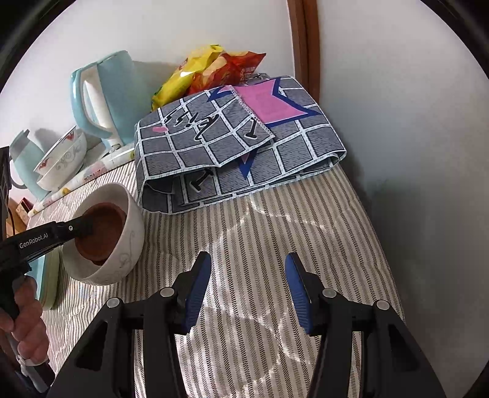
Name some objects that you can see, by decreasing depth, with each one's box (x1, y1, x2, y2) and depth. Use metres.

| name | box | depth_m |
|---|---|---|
| yellow snack bag | [152, 45, 223, 111] | 0.283 |
| red snack bag | [187, 51, 266, 95] | 0.226 |
| gray checkered cloth | [135, 76, 346, 214] | 0.206 |
| white ceramic bowl | [62, 183, 145, 285] | 0.142 |

